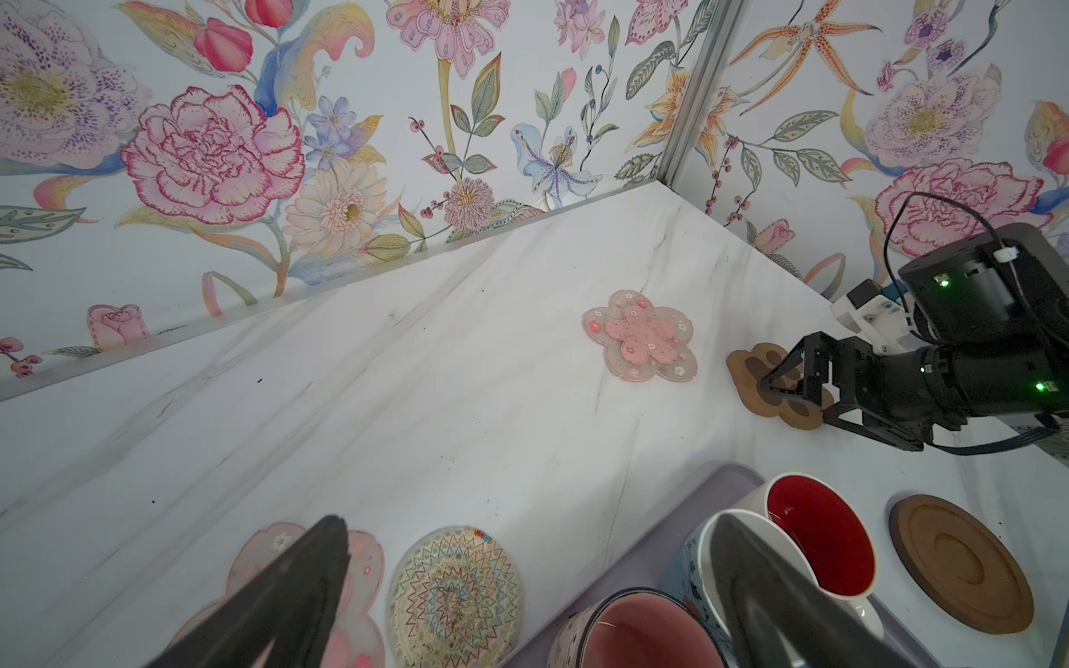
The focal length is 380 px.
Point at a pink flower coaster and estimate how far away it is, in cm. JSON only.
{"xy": [643, 335], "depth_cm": 50.7}
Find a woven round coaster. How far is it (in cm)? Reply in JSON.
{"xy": [454, 599], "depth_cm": 30.6}
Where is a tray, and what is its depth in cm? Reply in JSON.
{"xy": [640, 566], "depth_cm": 33.0}
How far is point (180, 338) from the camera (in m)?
0.444
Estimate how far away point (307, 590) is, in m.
0.079
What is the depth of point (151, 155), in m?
0.363
